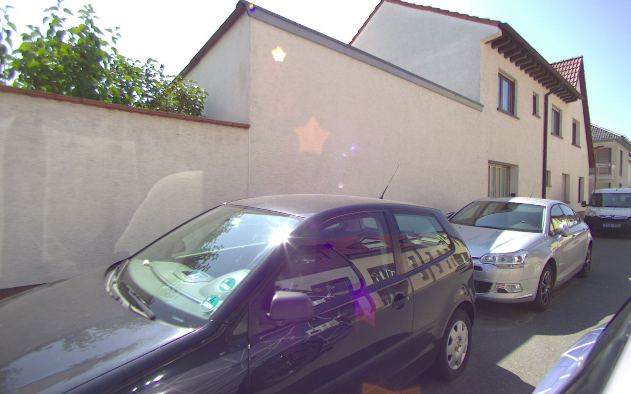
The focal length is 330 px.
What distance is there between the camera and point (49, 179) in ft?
10.2

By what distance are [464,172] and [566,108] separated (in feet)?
35.6

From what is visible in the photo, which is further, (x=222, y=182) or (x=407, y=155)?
(x=407, y=155)

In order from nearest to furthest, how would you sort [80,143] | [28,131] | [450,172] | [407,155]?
[28,131] → [80,143] → [407,155] → [450,172]

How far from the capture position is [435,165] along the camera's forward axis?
7.67 m

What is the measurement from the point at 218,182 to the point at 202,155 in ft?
1.26

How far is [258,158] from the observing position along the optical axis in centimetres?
462

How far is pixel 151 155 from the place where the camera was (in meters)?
3.69

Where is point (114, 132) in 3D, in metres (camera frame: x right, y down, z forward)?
(-2.09, -0.62, 3.48)

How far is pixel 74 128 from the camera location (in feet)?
10.6

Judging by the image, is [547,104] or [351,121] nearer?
[351,121]

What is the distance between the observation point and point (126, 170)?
11.6ft

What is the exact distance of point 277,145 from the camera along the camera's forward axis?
190 inches

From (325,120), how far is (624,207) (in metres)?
12.8

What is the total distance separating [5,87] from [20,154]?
0.86 metres

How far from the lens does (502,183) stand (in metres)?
11.0

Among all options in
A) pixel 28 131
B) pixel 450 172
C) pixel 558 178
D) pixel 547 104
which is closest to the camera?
pixel 28 131

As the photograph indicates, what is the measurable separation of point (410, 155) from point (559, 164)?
11.7 m

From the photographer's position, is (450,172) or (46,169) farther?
(450,172)

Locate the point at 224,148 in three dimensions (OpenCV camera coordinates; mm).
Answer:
(-1150, -568, 4305)

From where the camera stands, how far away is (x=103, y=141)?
3.42 meters

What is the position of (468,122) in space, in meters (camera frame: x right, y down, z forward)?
(4.21, -1.81, 8.73)

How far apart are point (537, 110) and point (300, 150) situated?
481 inches
